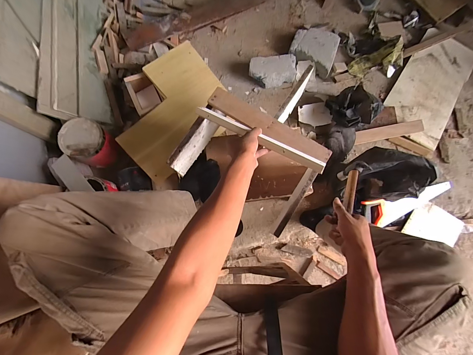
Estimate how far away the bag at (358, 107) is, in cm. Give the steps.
Endpoints: (332, 120), (375, 96)
True size ≈ 19.8 cm
Size in pixels = √((375 - 332)² + (120 - 96)²) = 49 px
Focal length ≈ 230 px
Depth = focal length · true size / size in pixels = 230 · 19.8 / 49 = 92.9 cm
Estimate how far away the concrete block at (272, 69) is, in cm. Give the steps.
Endpoints: (248, 71), (296, 71)
True size ≈ 21.4 cm
Size in pixels = 296 - 248 = 48 px
Depth = focal length · true size / size in pixels = 230 · 21.4 / 48 = 102.5 cm
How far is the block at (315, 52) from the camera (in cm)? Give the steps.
Endpoints: (336, 34), (319, 77)
True size ≈ 21.1 cm
Size in pixels = √((336 - 319)² + (77 - 34)²) = 46 px
Depth = focal length · true size / size in pixels = 230 · 21.1 / 46 = 105.5 cm
